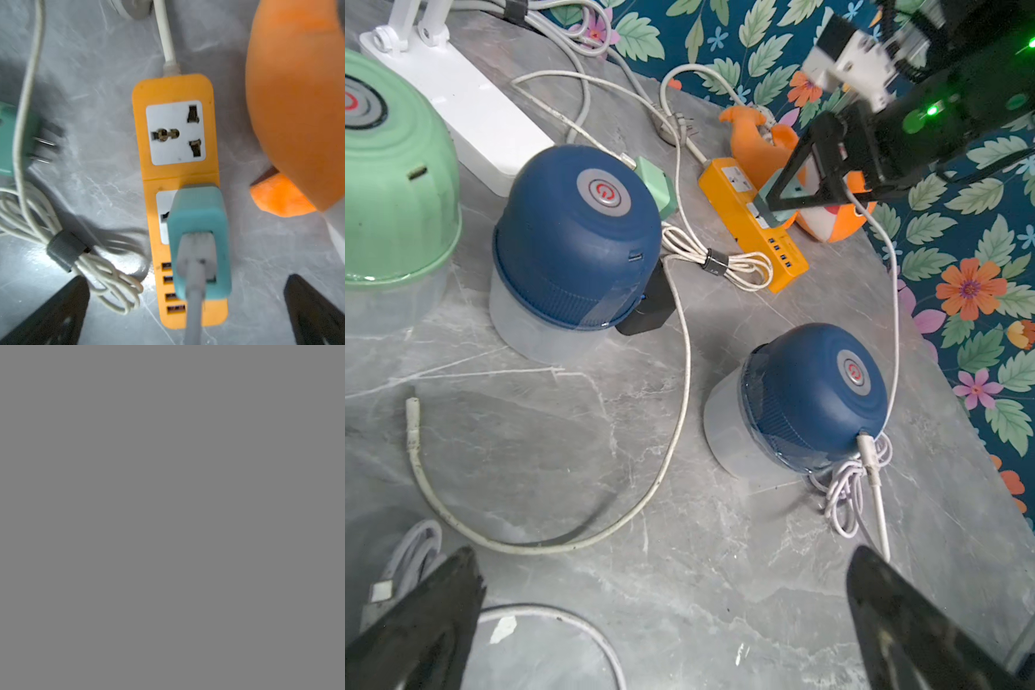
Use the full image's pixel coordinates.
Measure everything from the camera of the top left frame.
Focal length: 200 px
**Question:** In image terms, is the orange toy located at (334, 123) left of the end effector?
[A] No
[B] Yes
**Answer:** A

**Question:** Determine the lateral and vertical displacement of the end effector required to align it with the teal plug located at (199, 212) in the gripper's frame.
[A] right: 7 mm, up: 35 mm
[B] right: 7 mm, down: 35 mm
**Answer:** A

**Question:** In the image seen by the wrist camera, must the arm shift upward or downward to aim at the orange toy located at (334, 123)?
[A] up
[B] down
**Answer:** A

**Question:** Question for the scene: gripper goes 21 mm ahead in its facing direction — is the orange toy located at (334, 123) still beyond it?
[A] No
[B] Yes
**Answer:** B

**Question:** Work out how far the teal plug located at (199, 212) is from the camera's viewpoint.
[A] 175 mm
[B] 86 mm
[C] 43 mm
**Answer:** B

